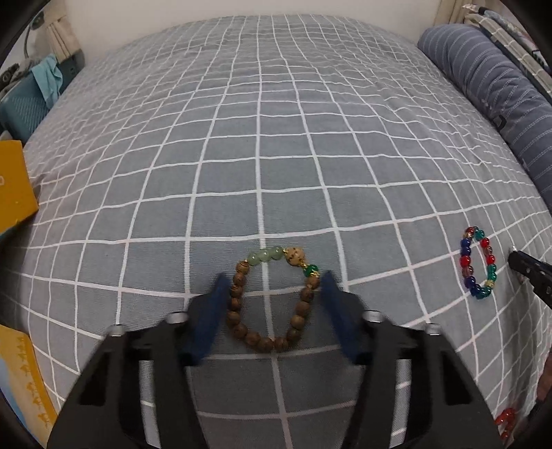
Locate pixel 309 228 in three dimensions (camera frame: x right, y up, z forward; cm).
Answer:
(2.3, -0.1, 13.9)

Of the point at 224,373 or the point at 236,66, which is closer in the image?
the point at 224,373

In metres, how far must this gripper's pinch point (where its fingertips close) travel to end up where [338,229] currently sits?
0.056

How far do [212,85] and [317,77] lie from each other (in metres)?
0.171

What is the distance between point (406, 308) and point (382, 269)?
3.1 centimetres

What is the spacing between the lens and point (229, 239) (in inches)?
5.27

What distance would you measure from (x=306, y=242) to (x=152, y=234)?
10.7 cm

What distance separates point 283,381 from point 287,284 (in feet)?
0.186

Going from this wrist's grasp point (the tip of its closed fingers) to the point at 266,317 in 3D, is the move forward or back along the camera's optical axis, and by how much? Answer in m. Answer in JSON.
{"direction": "back", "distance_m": 0.020}

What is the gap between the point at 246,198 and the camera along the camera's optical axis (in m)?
0.152

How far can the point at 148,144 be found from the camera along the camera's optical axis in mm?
190

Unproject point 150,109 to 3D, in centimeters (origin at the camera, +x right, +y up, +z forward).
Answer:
(-18.4, 17.4, 24.1)

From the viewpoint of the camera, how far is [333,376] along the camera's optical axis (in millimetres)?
91

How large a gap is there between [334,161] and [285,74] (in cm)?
22.8

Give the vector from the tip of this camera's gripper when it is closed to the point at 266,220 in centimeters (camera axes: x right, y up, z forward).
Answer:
(-0.5, 3.9, 1.2)

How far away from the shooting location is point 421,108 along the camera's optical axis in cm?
26.7

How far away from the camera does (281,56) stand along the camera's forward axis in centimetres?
33.9

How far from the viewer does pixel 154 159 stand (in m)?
0.176

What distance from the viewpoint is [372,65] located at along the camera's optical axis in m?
0.356

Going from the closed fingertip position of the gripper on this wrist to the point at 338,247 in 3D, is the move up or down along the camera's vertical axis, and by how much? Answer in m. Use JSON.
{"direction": "up", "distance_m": 0.021}

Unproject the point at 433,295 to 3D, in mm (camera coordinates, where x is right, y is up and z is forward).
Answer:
(111, -48, 111)

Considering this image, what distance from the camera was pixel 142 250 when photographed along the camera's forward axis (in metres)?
0.127

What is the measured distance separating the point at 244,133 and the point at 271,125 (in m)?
0.030

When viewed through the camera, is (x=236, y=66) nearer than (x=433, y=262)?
No

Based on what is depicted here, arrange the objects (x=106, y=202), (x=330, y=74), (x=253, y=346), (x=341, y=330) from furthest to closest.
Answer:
1. (x=330, y=74)
2. (x=106, y=202)
3. (x=253, y=346)
4. (x=341, y=330)

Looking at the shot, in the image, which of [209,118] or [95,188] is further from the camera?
[209,118]

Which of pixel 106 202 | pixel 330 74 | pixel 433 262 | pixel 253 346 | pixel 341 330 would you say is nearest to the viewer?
pixel 341 330
